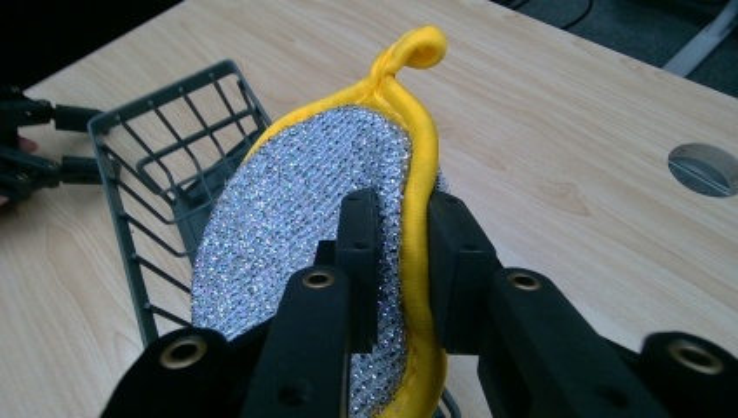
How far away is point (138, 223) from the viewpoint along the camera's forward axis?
19.2 cm

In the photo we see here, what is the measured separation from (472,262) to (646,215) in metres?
0.254

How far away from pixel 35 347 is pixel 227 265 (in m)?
0.231

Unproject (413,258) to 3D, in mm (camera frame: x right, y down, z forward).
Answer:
(11, 12, 94)

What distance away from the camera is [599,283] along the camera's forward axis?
240 millimetres

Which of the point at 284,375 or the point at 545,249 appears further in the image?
the point at 545,249

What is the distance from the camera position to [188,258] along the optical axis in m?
0.266

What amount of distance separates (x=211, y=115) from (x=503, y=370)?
0.356 metres

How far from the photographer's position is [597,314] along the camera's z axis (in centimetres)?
23.1

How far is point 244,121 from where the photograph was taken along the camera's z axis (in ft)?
1.141

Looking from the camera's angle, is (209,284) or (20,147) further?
(20,147)

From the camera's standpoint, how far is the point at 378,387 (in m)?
0.089

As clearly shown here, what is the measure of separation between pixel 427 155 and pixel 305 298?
0.055 m

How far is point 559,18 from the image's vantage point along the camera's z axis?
1.359 meters

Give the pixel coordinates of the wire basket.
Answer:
(164, 175)

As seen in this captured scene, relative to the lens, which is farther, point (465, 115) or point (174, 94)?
point (465, 115)

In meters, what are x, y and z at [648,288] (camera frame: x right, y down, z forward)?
(0.177, 0.049, 0.236)

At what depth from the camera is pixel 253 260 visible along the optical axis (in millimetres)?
123
